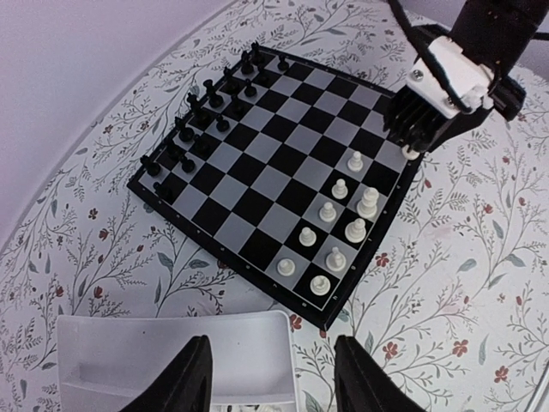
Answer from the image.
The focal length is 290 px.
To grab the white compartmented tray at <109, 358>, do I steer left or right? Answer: left
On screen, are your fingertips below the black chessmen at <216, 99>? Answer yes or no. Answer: yes
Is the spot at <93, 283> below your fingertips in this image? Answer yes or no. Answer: no
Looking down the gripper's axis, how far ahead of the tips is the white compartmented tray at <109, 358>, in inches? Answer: approximately 3.9 in
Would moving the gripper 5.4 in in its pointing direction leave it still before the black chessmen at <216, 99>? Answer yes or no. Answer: yes
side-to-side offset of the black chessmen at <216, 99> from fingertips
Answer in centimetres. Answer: left: 7.2 cm
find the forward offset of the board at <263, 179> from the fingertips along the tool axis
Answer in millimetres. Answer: approximately 221 mm
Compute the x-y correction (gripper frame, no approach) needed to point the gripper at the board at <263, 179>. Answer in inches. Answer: left: 0.4 in, down: 0.9 in
